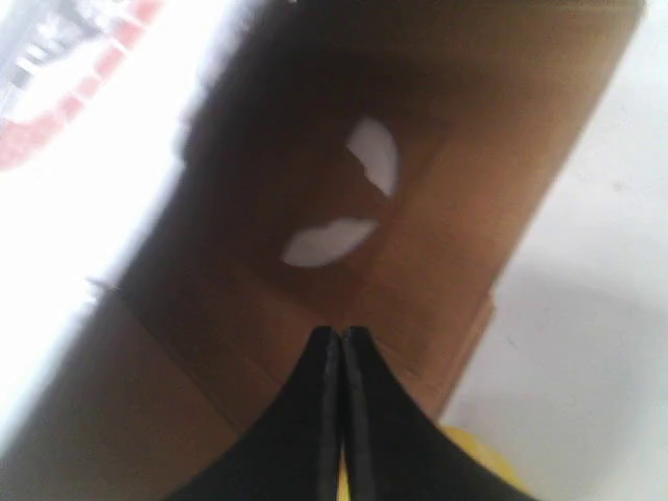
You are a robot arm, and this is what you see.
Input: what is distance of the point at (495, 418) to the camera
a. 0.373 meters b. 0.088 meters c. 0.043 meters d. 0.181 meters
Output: d
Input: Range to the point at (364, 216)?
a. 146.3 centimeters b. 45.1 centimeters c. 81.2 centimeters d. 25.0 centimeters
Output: d
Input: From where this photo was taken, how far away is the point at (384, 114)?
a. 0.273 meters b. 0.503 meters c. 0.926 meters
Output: a
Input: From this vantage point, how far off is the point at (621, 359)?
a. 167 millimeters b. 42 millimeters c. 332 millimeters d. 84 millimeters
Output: a
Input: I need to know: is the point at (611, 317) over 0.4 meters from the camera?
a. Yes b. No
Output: b
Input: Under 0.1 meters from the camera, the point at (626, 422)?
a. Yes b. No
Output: b
